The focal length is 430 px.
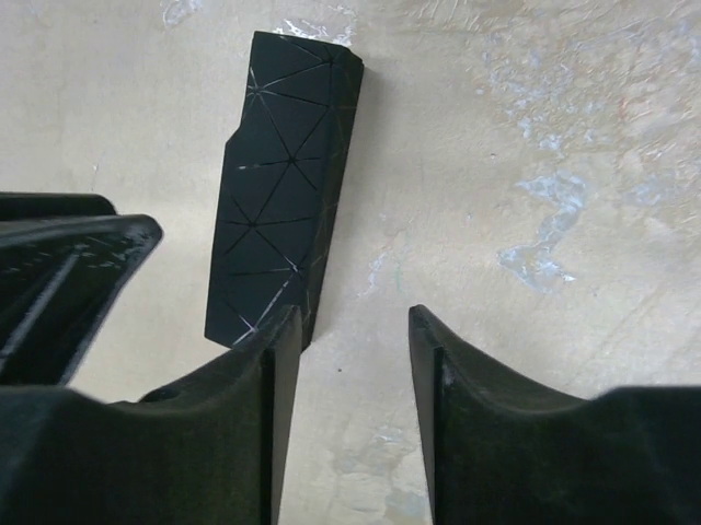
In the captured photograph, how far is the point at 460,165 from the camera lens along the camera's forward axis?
8.61 inches

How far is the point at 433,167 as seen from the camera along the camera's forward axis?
0.223 m

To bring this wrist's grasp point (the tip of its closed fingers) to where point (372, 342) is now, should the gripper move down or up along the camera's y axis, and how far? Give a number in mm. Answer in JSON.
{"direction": "down", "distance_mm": 28}

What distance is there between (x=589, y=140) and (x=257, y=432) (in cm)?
19.4

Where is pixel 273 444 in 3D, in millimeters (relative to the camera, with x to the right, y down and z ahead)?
(-21, 43, 105)

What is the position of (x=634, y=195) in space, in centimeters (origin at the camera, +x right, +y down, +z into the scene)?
(12.9, -3.4, 19.8)

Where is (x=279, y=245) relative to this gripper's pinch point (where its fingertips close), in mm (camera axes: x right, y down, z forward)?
(-38, -27, 67)

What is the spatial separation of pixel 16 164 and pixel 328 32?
0.822ft

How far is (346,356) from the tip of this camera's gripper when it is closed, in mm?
114

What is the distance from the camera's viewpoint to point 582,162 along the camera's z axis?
20.2 centimetres

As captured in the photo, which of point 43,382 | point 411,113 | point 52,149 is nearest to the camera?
point 43,382

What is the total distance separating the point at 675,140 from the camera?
0.622 ft

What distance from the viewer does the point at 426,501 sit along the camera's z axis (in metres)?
0.260

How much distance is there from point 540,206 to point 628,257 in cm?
4.7

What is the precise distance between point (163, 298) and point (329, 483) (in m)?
0.166

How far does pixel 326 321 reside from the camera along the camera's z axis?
0.843 ft

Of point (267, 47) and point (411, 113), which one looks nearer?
point (267, 47)

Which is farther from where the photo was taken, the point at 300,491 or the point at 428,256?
the point at 300,491

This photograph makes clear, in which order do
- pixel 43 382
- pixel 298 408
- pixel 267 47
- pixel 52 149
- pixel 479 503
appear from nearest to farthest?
pixel 479 503, pixel 43 382, pixel 267 47, pixel 298 408, pixel 52 149

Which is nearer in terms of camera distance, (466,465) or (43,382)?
(466,465)

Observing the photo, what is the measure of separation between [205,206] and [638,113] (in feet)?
0.776

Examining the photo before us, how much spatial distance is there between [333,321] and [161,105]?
0.559ft

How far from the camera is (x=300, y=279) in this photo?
0.722 ft

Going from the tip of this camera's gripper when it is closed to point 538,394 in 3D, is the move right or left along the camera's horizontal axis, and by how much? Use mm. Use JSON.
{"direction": "right", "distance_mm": 32}

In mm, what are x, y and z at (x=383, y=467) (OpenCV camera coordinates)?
(16, 123, 264)

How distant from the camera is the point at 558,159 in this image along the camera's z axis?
20.5 cm

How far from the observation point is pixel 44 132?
295 mm
